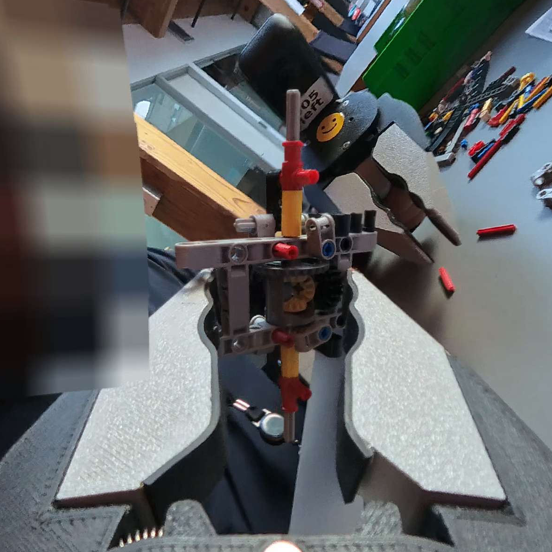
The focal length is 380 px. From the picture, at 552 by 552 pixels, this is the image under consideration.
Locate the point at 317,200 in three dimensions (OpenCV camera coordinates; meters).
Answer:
(0.031, -0.055, 0.289)

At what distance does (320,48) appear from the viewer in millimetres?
2970

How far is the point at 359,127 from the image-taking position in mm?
283

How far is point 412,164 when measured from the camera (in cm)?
24.5

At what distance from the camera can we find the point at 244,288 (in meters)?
0.129

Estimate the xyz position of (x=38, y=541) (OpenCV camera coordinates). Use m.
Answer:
(-0.035, 0.039, 0.053)

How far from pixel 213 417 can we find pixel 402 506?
1.51 inches

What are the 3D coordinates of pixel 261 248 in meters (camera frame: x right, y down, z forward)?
(-0.005, -0.009, 0.130)

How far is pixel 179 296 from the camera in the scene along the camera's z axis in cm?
11.5

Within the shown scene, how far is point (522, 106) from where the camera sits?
337 millimetres

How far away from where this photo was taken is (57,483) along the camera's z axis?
0.061m

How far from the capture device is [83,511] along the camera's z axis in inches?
2.27

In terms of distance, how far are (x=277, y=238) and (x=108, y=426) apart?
3.21 inches

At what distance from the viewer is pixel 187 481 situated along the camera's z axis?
65mm
